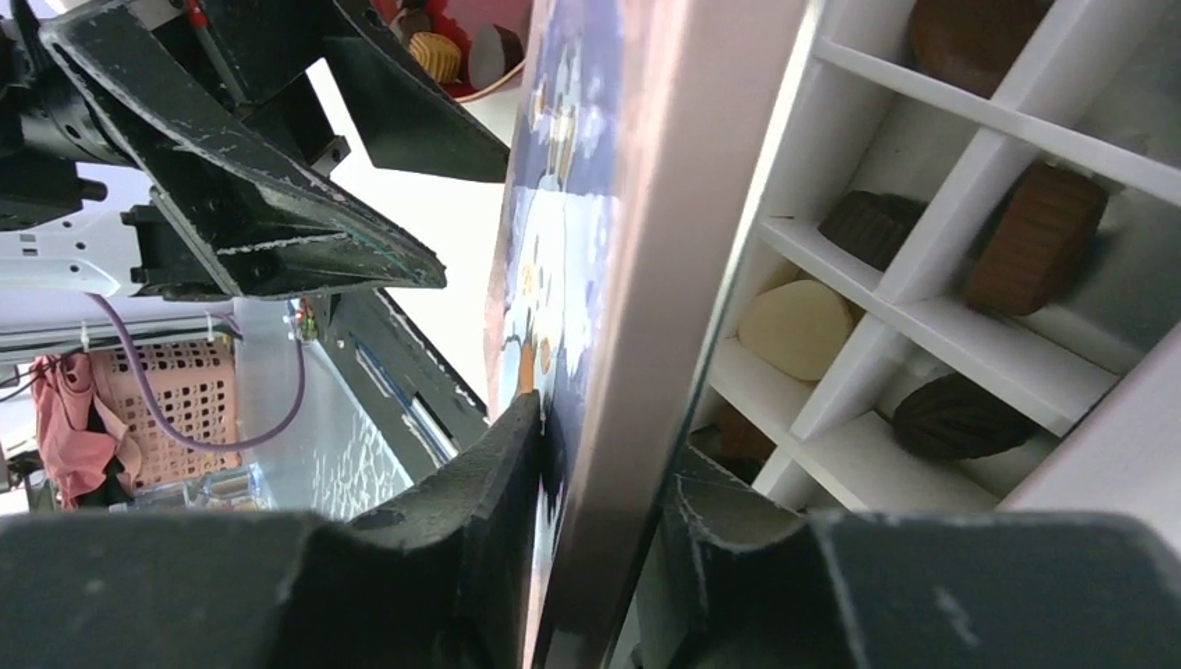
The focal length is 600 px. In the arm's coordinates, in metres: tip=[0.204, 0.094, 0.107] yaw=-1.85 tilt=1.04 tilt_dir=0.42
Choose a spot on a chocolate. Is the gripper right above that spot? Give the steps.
Chocolate: at (1031, 258)
Going straight down, the gripper lands at: (713, 371)
Error right in the picture ≈ 0.075 m
Error up in the picture ≈ 0.036 m
Picture right, in the arm's axes = (cos(yaw), sin(yaw)) = (cos(-1.85), sin(-1.85)) = (-0.276, -0.961)
Picture up, in the arm's axes = (-sin(yaw), cos(yaw)) = (0.961, -0.276)
Move = error right × picture right + error up × picture up = 0.075 × (-0.276, -0.961) + 0.036 × (0.961, -0.276) = (0.014, -0.082) m
Target = tip + move = (0.204, 0.094) + (0.014, -0.082) = (0.218, 0.012) m
Length of the move = √(0.014² + (-0.082)²) = 0.083 m
Lined up (within 0.02 m)? 0.083 ≥ 0.02, so no
